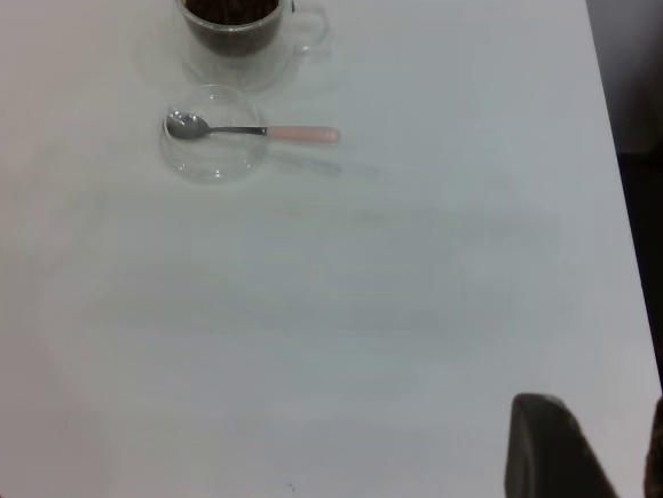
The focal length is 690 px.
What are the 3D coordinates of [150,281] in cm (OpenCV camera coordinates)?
(-12.8, 2.3, 49.4)

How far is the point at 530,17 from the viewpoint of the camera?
63.6 cm

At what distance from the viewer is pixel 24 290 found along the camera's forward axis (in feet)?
1.59

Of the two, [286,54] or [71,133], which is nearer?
[71,133]

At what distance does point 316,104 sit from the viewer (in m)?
0.58

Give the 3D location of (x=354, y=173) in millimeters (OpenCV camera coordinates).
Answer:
(18, -60, 547)

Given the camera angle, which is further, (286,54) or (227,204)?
(286,54)

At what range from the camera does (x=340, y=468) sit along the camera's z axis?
17.41 inches

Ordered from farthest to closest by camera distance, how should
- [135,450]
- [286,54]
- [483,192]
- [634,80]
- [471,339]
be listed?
1. [634,80]
2. [286,54]
3. [483,192]
4. [471,339]
5. [135,450]

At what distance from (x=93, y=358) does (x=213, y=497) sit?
122mm

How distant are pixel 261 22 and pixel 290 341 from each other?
240 mm

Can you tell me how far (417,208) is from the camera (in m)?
0.54

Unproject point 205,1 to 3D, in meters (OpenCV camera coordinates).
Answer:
(-0.100, -0.196, 0.557)

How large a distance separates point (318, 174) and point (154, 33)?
0.645 feet

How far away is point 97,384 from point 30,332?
6.0 cm

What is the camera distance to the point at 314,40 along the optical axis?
23.95 inches

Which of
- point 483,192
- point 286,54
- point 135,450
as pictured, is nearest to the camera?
point 135,450

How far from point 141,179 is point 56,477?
22.0cm

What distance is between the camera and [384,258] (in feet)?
1.69

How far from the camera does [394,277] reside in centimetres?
50.7

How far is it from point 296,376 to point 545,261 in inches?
8.06

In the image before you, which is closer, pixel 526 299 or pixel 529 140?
pixel 526 299

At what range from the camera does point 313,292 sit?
498mm
